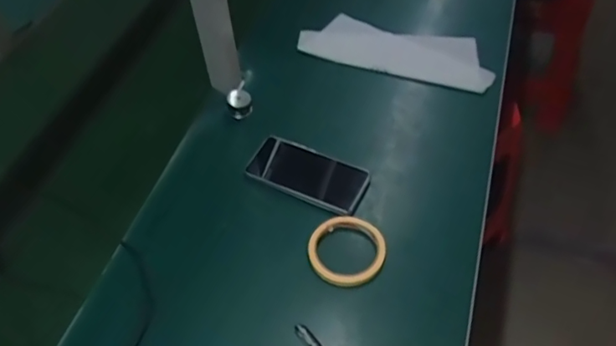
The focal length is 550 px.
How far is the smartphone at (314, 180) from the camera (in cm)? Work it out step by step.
Opposite edges: (255, 153), (362, 196)
Actual size across the view ≈ 15.9 cm
Size in pixels = √((362 − 255)² + (196 − 153)²) = 115 px
Depth = focal length × actual size / size in pixels = 550 × 15.9 / 115 = 76.0 cm
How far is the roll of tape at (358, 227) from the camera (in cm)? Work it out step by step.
Opposite edges: (306, 251), (386, 251)
Actual size across the view ≈ 10.0 cm
Size in pixels = 386 − 306 = 80 px
Depth = focal length × actual size / size in pixels = 550 × 10.0 / 80 = 68.8 cm
